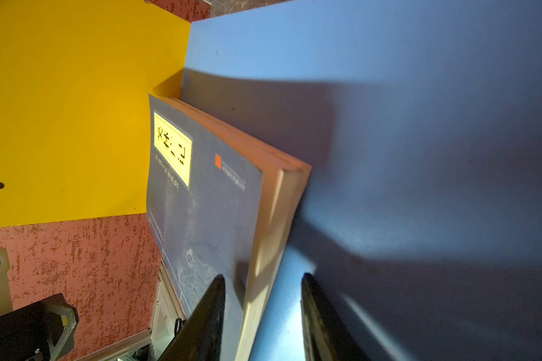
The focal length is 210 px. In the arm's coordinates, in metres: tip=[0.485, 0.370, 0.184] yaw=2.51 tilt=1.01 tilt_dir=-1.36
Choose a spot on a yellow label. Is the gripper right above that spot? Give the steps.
Yellow label: pixel (172, 143)
Where the gripper would land: (257, 288)
Offset right in the picture ≈ -0.088 m
Offset up in the picture ≈ 0.078 m
Picture right, in the arm's axes = (cos(yaw), sin(yaw)) = (cos(2.51), sin(2.51)) = (-0.807, 0.590)
Picture up, in the arm's axes = (-sin(yaw), cos(yaw)) = (-0.590, -0.807)
Move = offset right * picture right + offset up * picture up = -0.088 * (-0.807, 0.590) + 0.078 * (-0.590, -0.807) = (0.025, -0.115) m
New position = tip + move = (0.485, 0.370) + (0.025, -0.115) = (0.510, 0.255) m
Distance to move = sqrt(0.025^2 + (-0.115)^2) = 0.118 m
Lined up (within 0.02 m)? 0.118 >= 0.02, so no
